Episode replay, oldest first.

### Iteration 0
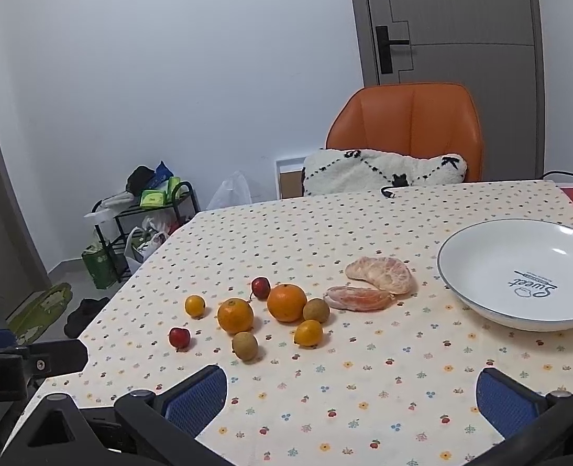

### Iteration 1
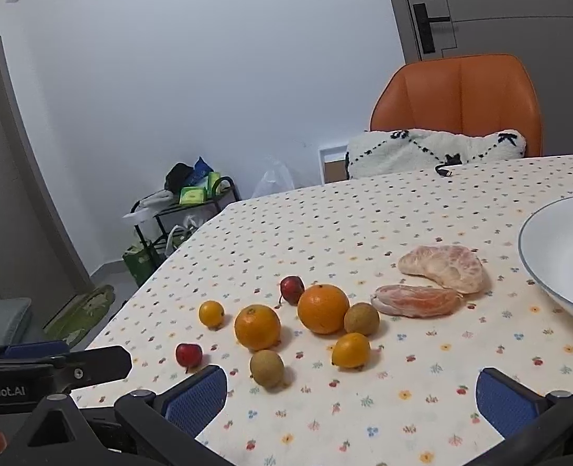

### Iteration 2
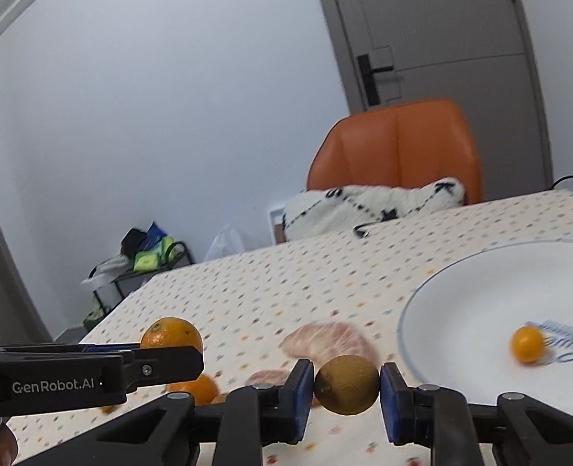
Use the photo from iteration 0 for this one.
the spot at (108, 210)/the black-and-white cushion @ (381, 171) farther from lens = the spot at (108, 210)
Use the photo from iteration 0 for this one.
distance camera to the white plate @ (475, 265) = 409 mm
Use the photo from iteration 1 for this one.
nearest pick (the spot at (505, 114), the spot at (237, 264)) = the spot at (237, 264)
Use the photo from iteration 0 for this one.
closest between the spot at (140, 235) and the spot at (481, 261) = the spot at (481, 261)
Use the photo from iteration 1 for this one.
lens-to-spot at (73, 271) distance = 2618 mm
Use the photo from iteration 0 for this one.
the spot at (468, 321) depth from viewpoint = 345 mm
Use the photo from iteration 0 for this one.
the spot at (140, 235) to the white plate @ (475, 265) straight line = 1927 mm
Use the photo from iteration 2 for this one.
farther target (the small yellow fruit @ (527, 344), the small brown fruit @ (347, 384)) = the small yellow fruit
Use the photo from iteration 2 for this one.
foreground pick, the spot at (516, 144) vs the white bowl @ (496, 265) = the white bowl @ (496, 265)
